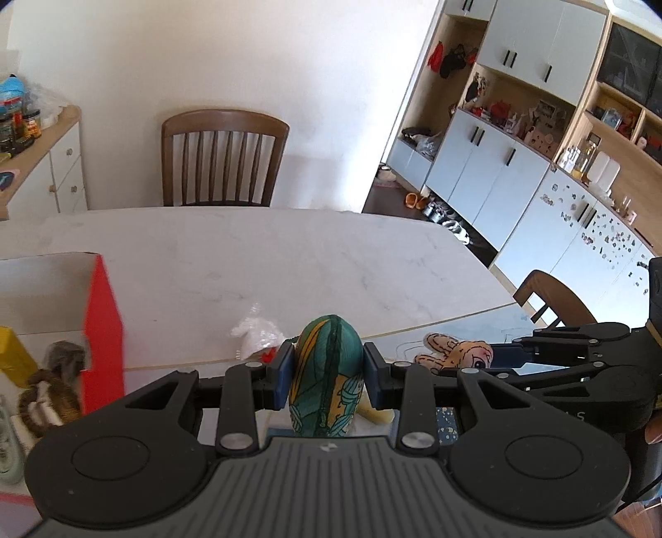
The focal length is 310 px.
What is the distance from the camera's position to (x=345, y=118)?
1.16 metres

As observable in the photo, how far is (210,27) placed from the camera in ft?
2.32

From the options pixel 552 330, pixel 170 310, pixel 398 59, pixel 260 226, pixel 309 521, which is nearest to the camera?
pixel 309 521

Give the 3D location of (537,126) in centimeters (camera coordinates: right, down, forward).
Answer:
(162.3, -116.2, 179.7)

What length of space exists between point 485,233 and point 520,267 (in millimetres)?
393

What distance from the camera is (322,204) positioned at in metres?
1.43

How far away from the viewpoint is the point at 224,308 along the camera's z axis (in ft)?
1.19

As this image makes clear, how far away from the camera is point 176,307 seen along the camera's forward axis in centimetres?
34.0

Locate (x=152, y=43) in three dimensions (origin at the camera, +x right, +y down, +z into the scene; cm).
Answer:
(-56.2, -74.4, 66.0)

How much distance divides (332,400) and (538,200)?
86.00 inches

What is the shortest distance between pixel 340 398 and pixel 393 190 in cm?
288.6

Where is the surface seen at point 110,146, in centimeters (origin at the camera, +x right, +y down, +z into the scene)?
(-77.4, -46.1, 83.1)

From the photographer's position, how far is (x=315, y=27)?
83.8 centimetres

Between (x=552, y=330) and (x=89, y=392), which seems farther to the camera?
(x=552, y=330)

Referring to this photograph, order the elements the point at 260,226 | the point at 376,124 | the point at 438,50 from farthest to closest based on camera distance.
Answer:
the point at 438,50 → the point at 376,124 → the point at 260,226

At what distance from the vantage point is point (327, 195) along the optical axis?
141.4cm

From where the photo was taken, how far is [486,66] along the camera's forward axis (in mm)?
1832

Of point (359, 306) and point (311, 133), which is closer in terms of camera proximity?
point (359, 306)

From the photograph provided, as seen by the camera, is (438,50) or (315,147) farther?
(438,50)

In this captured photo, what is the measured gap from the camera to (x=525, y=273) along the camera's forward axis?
1.86 metres

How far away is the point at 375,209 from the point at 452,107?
117.0cm

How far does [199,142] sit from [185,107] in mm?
145

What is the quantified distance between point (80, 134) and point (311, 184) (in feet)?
3.26
